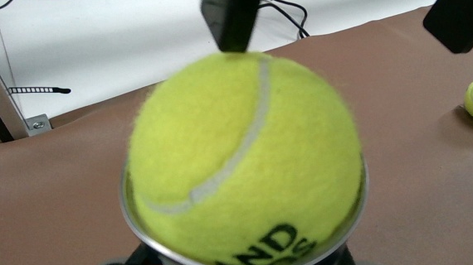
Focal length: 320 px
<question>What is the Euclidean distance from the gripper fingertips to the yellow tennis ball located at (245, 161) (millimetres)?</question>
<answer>98 millimetres</answer>
